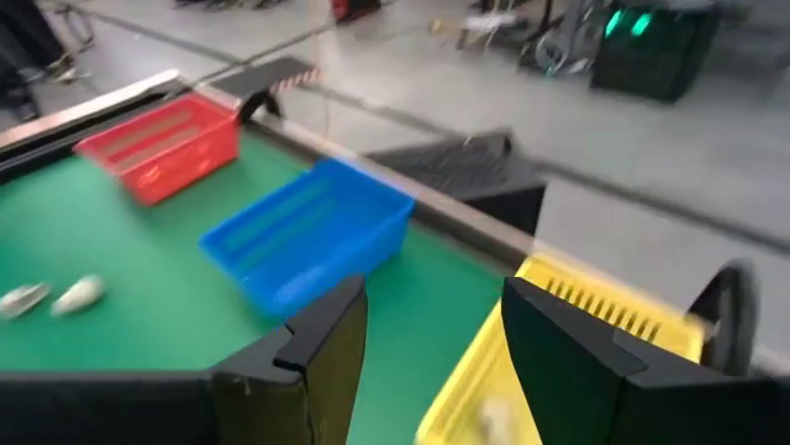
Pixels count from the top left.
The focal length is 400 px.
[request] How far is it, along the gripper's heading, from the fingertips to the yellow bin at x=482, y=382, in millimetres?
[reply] About 110 millimetres along the axis.
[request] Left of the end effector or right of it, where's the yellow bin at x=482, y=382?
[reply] Right, judging by the image.
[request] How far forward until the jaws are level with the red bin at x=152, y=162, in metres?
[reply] 0.329 metres in the pointing direction.
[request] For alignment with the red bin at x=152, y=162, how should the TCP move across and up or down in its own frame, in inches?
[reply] Go 11.0 inches left and 1.3 inches down.
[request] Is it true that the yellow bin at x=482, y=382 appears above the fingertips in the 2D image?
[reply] No.
